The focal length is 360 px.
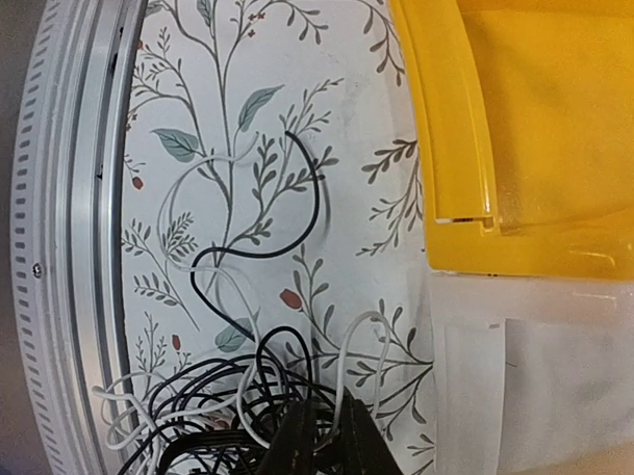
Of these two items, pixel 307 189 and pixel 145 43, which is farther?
pixel 145 43

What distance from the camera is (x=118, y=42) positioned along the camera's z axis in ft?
0.58

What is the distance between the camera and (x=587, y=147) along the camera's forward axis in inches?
4.66

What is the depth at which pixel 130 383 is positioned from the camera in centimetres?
18.2

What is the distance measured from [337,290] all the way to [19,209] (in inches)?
9.65

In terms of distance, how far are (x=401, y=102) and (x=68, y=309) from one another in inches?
9.10

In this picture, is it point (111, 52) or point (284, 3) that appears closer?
point (284, 3)

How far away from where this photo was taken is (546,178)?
124 millimetres

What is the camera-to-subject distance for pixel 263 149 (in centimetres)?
15.6

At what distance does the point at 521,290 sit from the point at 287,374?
0.362ft

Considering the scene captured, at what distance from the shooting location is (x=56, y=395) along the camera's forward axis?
0.20 m

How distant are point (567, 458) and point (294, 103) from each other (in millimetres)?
220

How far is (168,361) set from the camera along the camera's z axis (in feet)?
0.57

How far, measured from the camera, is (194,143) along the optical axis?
0.17 metres

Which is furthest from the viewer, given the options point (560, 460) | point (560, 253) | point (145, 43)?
point (145, 43)

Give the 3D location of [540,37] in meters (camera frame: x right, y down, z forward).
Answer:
(0.101, -0.090, 0.120)

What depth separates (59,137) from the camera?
0.623 feet

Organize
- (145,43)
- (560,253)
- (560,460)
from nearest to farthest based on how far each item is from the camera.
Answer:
(560,253) → (560,460) → (145,43)

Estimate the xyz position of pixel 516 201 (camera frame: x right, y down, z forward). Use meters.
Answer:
(0.080, -0.014, 0.127)

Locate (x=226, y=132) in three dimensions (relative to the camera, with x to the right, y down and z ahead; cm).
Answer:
(-4.3, -5.0, 16.0)

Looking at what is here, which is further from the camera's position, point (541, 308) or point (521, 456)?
point (521, 456)

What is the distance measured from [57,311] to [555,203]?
290 mm

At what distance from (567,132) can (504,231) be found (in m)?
0.08
